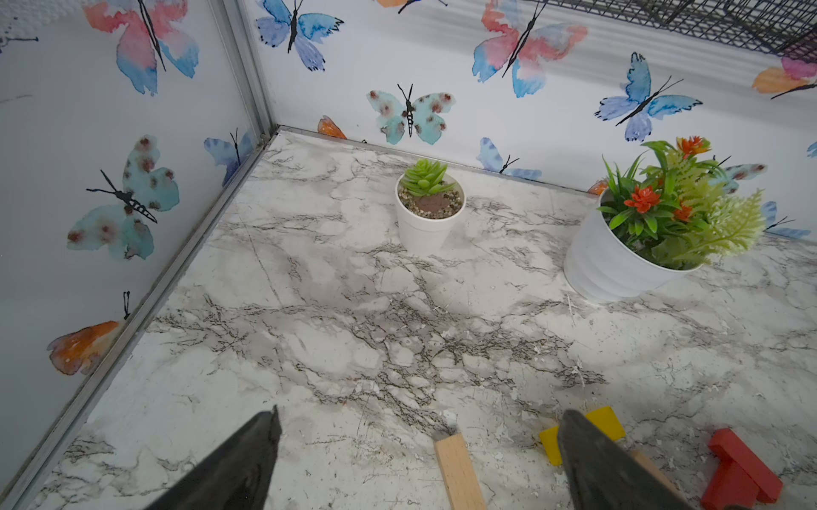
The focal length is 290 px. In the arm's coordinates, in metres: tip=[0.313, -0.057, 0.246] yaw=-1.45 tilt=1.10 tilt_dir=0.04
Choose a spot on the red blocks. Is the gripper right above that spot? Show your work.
Red blocks: at (738, 471)
Spot straight below the gripper: (376, 459)
Offset right in the image ≈ 0.393 m
Offset up in the image ≈ -0.010 m
Image right, in the arm's axes = (cos(yaw), sin(yaw)) = (cos(-1.45), sin(-1.45)) = (0.121, -0.993)
Image up, in the arm's axes = (-sin(yaw), cos(yaw)) = (0.993, 0.121)
Move = offset right · image right + offset up · image up = 0.393 · (0.121, -0.993) + (-0.010) · (0.993, 0.121) = (0.038, -0.391) m
Goal = tip + move = (0.313, -0.057) + (0.038, -0.391) = (0.351, -0.448) m
Distance to move = √(0.038² + (-0.391)²) = 0.393 m
Lined up (within 0.02 m)? 0.393 ≥ 0.02, so no
